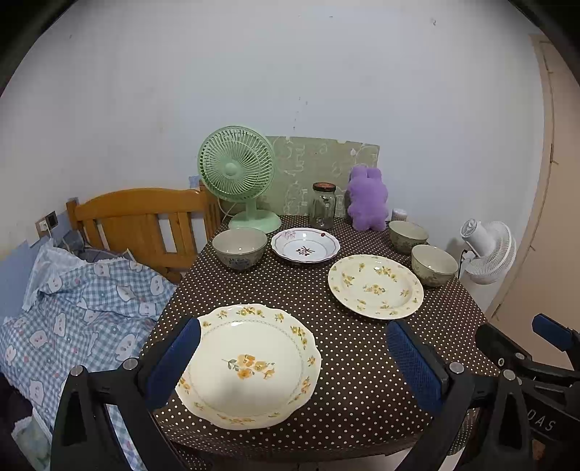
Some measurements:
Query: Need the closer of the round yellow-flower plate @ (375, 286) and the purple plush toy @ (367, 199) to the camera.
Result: round yellow-flower plate
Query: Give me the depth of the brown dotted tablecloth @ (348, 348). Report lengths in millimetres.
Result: 330
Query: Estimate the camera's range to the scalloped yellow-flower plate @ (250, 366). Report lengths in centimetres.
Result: 29.1
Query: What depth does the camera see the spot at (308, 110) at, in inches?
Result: 24.3
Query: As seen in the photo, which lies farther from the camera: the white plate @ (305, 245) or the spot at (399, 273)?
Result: white plate @ (305, 245)
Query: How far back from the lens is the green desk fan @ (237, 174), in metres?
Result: 0.526
